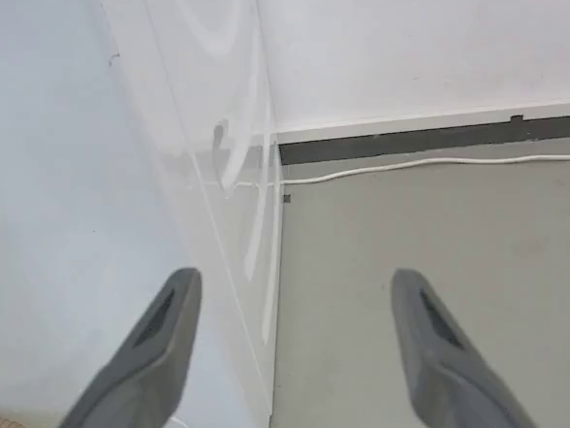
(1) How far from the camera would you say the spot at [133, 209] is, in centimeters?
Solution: 24.5 cm
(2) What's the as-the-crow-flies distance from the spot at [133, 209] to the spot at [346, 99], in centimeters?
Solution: 59.4 cm
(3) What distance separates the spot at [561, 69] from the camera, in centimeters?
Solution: 73.4 cm
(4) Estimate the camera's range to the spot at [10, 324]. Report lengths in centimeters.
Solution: 31.4 cm
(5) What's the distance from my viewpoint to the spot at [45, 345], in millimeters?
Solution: 327 mm
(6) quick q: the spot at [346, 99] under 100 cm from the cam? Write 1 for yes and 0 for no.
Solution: 1
